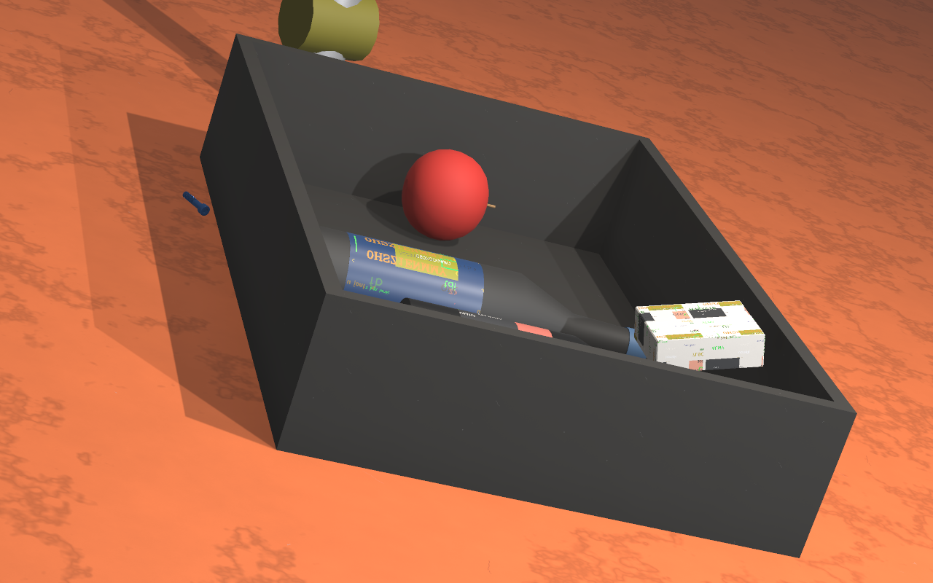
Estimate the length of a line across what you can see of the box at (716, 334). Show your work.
True size: about 9.7 cm
Opposite edges: (636, 340), (763, 332)
Size in pixels = sqrt((763 - 636)^2 + (340 - 332)^2) = 127 px
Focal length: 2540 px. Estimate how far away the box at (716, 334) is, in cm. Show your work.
Distance from the camera = focal length * true size / size in pixels = 2540 * 9.7 / 127 = 194.0 cm
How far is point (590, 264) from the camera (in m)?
2.341
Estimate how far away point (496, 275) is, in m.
1.988
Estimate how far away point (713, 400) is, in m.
1.791
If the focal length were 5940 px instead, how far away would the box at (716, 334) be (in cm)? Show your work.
Distance from the camera = focal length * true size / size in pixels = 5940 * 9.7 / 127 = 453.7 cm
